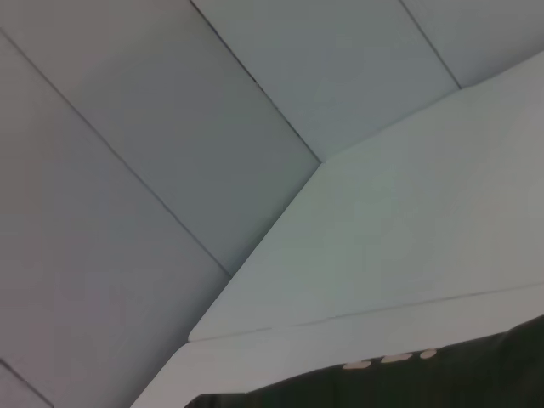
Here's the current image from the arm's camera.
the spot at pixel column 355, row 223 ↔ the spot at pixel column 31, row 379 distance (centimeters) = 57.0
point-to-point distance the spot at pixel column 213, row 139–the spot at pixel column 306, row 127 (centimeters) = 24.0
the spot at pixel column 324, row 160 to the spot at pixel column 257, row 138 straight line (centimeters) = 18.7
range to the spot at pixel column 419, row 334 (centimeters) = 48.1
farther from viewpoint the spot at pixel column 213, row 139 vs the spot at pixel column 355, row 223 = spot at pixel column 213, row 139
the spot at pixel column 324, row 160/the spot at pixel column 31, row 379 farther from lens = spot at pixel column 324, row 160
